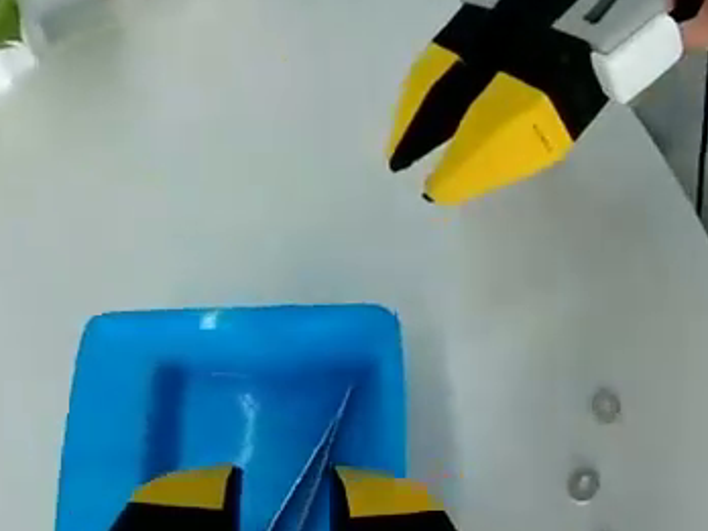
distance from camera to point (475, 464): 17cm
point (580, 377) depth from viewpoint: 18cm
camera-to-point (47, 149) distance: 29cm
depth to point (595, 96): 11cm
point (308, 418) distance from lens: 18cm
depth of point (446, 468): 17cm
